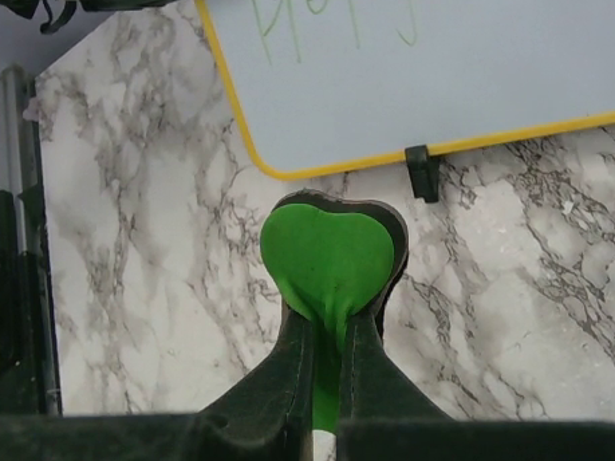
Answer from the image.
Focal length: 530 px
Q: Say the depth of pixel (140, 355).
A: Approx. 408 mm.
Q: Say the depth of pixel (98, 375).
A: Approx. 423 mm.
Q: Say the depth of pixel (185, 295).
A: Approx. 407 mm.
Q: Say the depth of pixel (283, 247).
A: Approx. 130 mm.
Q: Say the depth of pixel (347, 22).
A: Approx. 300 mm.
Q: Say the depth of pixel (529, 266).
A: Approx. 283 mm.
